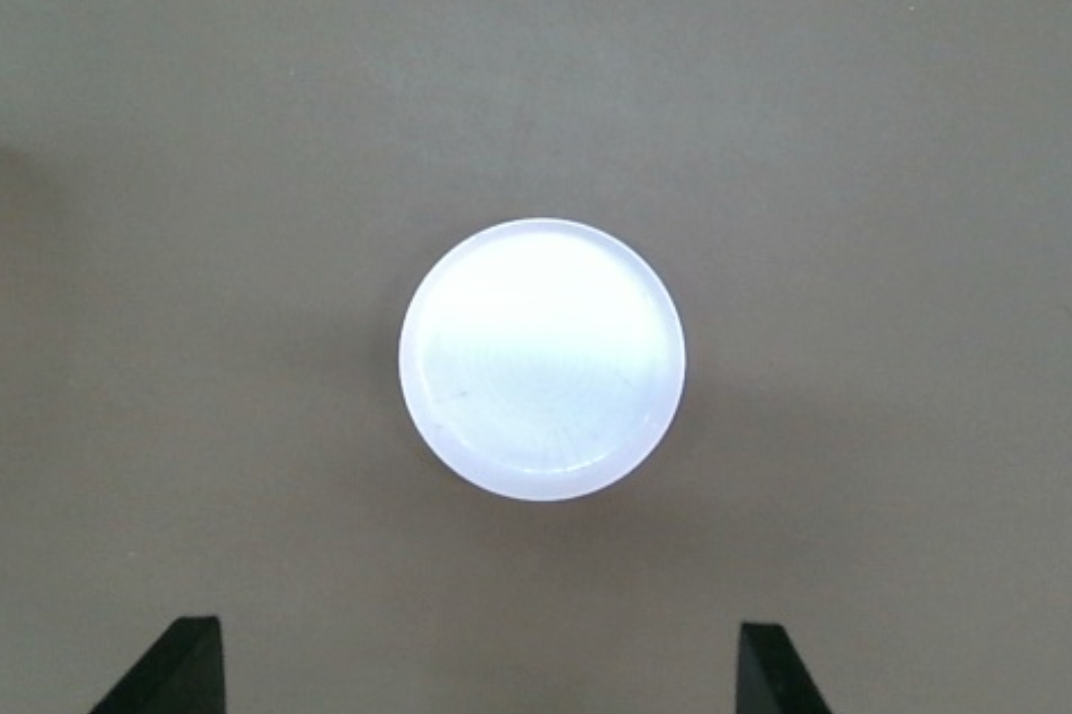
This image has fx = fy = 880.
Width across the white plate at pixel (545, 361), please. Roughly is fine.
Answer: roughly 18 centimetres
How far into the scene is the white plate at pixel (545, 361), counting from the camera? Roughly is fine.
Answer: roughly 58 centimetres
